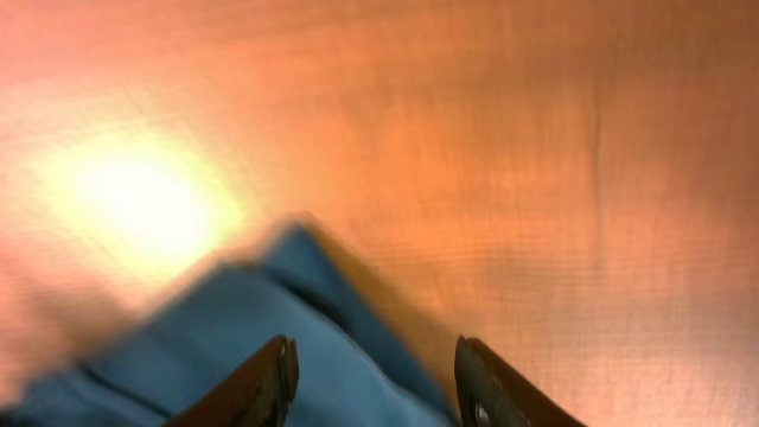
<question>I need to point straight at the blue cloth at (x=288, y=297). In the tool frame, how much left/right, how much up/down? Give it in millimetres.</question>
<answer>45 mm left; 51 mm down</answer>
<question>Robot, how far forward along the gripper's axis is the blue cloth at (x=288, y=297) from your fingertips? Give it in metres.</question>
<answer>0.090 m</answer>
